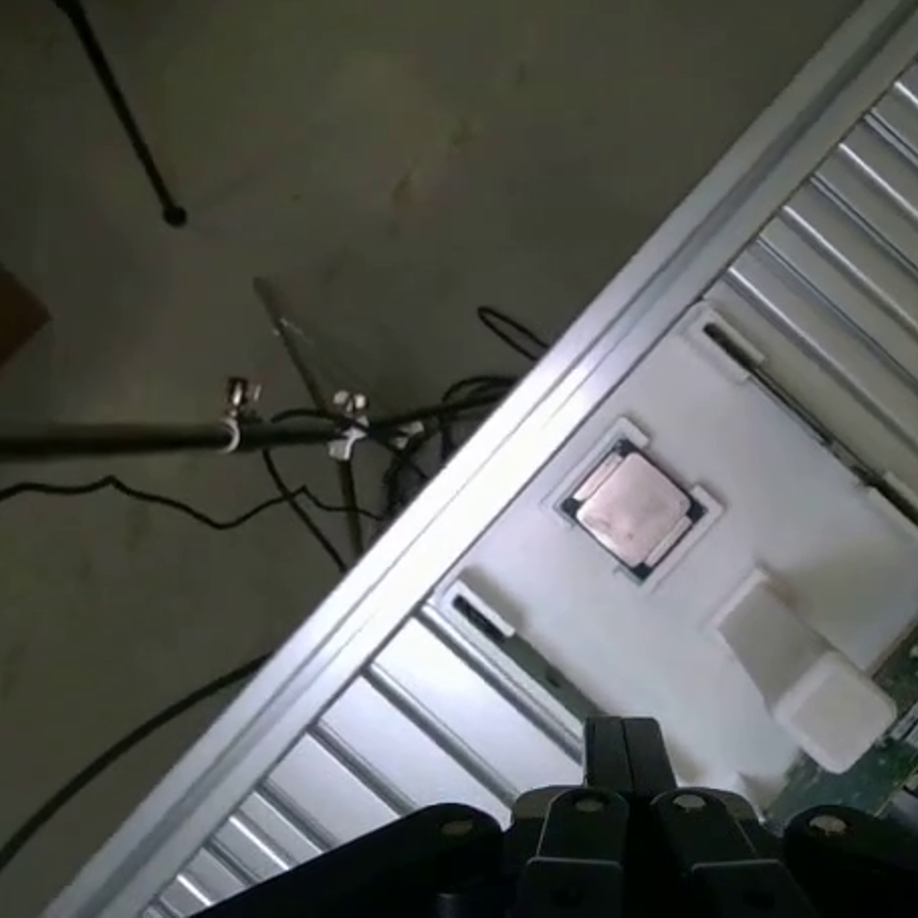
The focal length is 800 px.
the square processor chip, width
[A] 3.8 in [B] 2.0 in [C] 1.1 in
[B] 2.0 in
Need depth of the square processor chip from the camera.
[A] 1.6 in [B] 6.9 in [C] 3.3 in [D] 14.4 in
[D] 14.4 in
